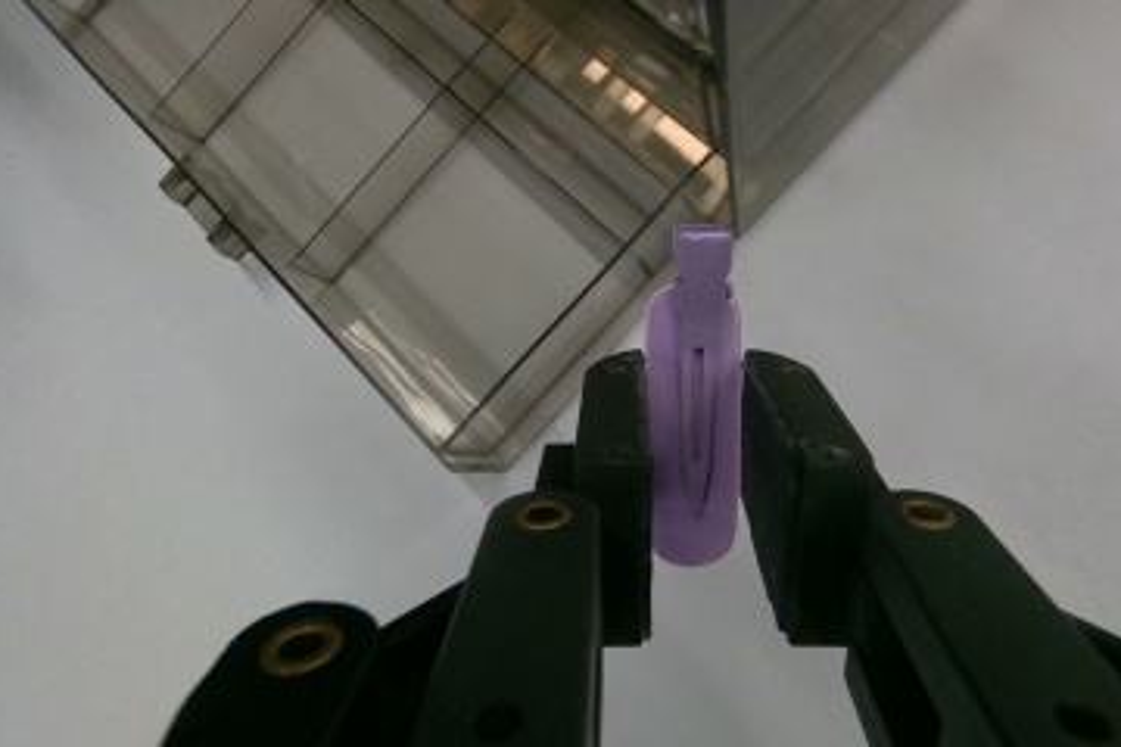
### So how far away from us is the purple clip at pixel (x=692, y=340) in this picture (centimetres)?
About 8.7 centimetres.

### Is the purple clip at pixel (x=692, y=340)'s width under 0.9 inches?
Yes.

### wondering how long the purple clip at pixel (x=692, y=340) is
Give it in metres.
About 0.045 metres.

